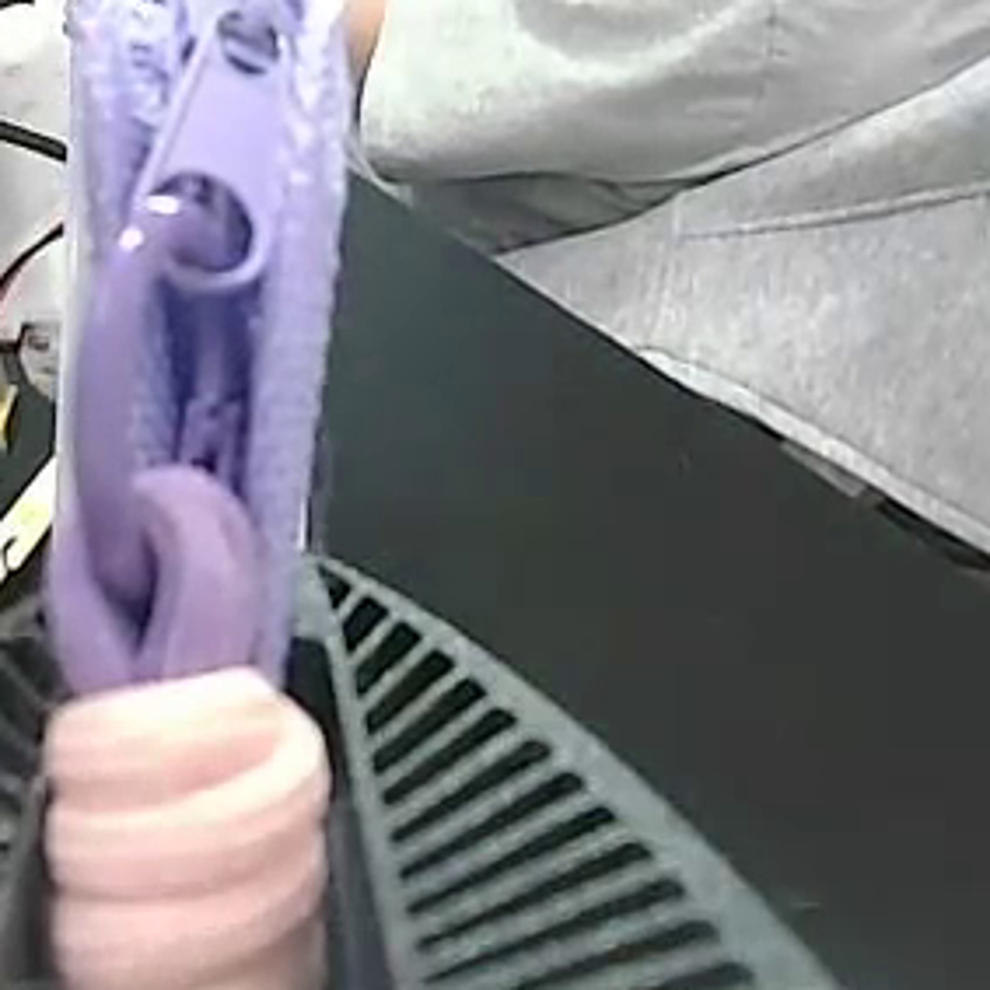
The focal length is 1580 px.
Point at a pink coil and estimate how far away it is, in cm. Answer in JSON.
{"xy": [183, 848], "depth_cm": 10.2}
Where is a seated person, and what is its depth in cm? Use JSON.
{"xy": [851, 19], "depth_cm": 65.8}
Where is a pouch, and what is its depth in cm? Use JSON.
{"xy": [183, 320], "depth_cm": 10.9}
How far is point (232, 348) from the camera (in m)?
0.110
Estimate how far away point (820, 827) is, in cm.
44.8
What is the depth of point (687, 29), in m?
0.683
